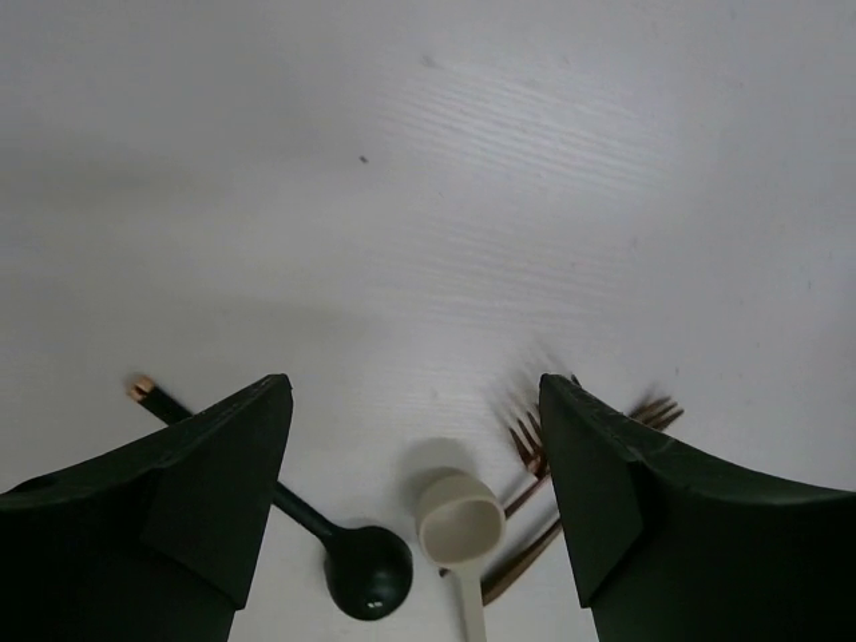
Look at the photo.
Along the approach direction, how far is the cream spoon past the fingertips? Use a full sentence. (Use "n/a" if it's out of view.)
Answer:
The gripper's remaining advance to be level with the cream spoon is 1.4 centimetres.
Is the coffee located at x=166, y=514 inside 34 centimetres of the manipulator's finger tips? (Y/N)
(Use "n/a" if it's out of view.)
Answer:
n/a
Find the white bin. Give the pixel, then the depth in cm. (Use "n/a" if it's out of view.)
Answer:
n/a
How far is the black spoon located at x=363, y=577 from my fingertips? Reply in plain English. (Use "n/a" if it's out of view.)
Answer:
Distance from the fingertips to the black spoon located at x=363, y=577: 16.1 centimetres.
